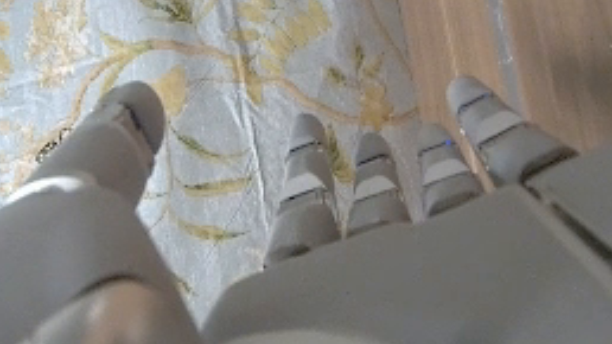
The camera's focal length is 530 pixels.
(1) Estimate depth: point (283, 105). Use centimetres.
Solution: 48.5 cm.
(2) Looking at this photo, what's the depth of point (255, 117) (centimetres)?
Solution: 48.2 cm.
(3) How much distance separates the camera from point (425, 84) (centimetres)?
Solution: 45.9 cm.
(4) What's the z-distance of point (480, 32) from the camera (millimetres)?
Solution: 291 mm.
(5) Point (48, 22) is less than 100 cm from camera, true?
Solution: Yes.
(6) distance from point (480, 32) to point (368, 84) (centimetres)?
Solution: 21.4 cm.
